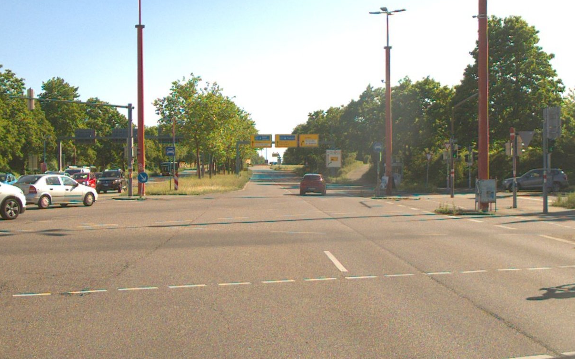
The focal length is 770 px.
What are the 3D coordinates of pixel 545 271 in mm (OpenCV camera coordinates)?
(4204, 1427, 12714)

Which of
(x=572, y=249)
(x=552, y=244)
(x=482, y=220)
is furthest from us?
(x=482, y=220)

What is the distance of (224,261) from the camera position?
44.1 feet

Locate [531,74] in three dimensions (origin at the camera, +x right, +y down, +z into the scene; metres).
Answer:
(20.17, -8.29, 64.24)

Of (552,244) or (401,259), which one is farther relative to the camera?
(552,244)

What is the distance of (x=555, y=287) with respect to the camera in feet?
35.9

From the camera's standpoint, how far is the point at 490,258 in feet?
47.3

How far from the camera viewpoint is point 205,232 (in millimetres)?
19618

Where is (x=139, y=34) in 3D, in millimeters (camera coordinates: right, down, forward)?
(-9210, -8573, 47423)

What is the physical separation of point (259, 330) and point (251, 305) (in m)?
1.44

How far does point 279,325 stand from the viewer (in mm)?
7969

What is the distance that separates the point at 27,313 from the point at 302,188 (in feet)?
147

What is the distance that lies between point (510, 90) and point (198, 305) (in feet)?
188

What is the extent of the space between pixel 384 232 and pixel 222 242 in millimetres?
4935

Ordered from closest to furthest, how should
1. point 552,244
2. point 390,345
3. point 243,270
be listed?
point 390,345, point 243,270, point 552,244

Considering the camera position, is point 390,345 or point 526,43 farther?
point 526,43

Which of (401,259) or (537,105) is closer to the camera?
(401,259)

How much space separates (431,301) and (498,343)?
7.73 ft

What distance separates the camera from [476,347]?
7076 millimetres

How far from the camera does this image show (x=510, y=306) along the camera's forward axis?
933cm

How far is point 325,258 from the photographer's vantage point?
14.0 metres

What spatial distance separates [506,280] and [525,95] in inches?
2341

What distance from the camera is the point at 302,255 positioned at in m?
14.5
